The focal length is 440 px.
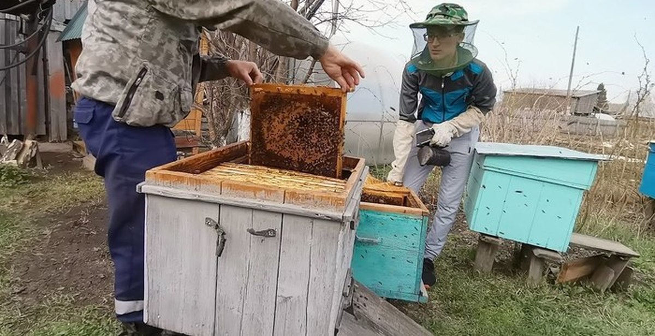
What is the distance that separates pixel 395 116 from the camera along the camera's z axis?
6973mm

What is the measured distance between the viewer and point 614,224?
4.68m

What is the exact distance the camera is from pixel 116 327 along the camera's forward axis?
231cm

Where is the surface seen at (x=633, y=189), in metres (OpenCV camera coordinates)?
(3.52, 0.24, 5.10)

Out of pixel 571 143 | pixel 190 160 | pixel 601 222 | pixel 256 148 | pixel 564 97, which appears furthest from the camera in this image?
pixel 564 97

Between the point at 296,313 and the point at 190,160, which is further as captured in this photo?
the point at 190,160

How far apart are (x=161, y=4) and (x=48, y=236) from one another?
8.87 feet

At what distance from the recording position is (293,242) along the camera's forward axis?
132 cm

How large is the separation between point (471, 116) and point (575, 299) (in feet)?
4.96

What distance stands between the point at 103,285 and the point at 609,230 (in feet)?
15.1

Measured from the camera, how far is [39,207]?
404 cm

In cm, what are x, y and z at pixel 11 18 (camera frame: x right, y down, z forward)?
(-432, -204, 608)

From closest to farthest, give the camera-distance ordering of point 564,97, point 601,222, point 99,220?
point 99,220
point 601,222
point 564,97

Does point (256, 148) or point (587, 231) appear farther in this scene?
point (587, 231)

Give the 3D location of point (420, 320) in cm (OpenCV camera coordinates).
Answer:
(57, 94, 272)

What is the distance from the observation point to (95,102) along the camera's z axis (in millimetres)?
1628

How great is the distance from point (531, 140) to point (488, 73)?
2.95 m

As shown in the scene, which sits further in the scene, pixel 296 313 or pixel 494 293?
pixel 494 293

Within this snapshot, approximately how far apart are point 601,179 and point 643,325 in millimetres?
2631

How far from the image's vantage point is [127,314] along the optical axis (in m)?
1.73

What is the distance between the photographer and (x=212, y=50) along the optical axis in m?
3.54

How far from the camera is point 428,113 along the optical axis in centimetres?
320

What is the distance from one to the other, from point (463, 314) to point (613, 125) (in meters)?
4.73
